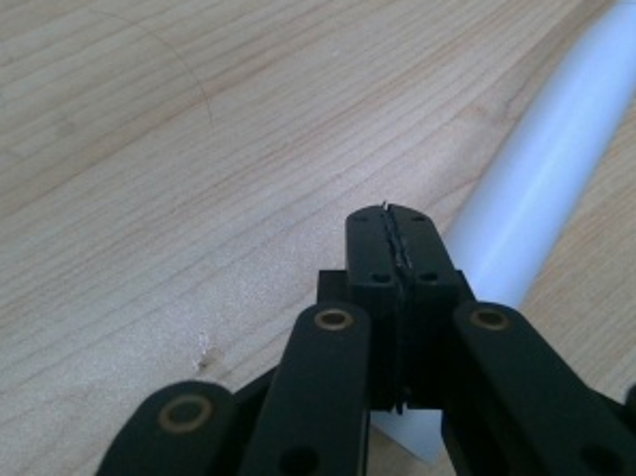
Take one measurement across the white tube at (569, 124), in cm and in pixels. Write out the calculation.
Physical size ≈ 2.4 cm
Edges: (533, 103), (605, 145)
Size in pixels = √((605 − 533)² + (145 − 103)²) = 83 px
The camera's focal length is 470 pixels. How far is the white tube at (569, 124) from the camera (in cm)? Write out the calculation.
Depth = focal length × physical size ÷ size in pixels = 470 × 2.4 ÷ 83 = 13.6 cm
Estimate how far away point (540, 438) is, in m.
0.050
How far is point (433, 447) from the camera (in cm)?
9.3
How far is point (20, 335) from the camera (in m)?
0.118
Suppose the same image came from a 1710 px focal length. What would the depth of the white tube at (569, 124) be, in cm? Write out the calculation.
Depth = focal length × physical size ÷ size in pixels = 1710 × 2.4 ÷ 83 = 49.4 cm
